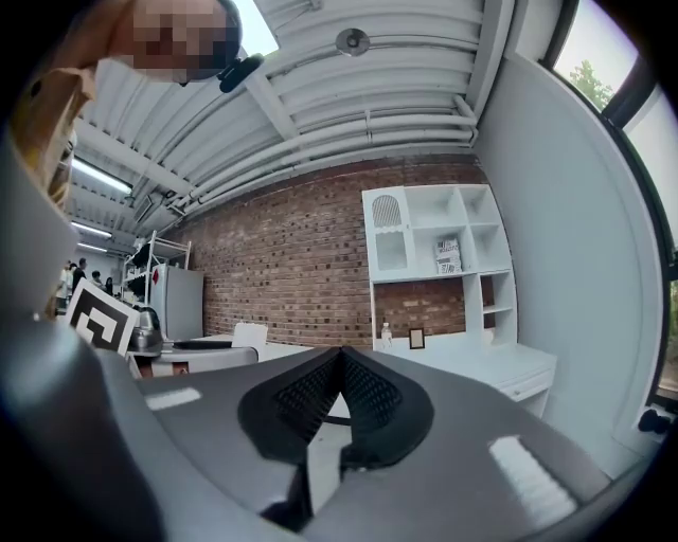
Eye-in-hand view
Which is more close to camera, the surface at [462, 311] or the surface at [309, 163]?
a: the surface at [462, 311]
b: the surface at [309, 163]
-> a
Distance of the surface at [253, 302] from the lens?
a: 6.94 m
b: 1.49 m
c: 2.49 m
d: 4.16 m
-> b
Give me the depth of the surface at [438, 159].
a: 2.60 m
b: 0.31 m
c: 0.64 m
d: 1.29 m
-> d
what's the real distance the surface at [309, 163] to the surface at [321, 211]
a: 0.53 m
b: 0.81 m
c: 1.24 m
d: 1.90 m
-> a
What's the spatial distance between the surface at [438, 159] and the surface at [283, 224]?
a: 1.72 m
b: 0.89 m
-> a
